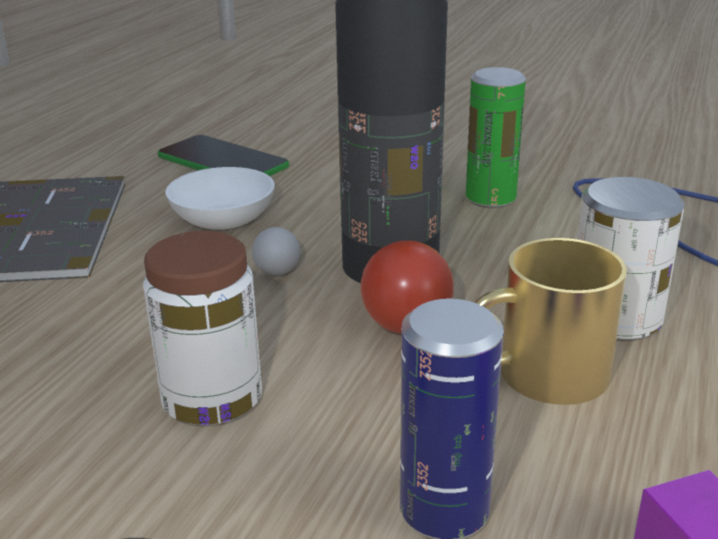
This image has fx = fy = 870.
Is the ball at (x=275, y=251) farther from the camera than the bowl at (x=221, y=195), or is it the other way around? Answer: The farther one is the bowl.
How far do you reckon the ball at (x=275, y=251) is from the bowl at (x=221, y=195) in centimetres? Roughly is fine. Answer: Just about 18 cm.
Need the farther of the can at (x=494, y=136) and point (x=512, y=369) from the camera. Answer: Probably the can at (x=494, y=136).
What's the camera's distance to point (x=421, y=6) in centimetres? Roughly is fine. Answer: I'd say 65 cm.
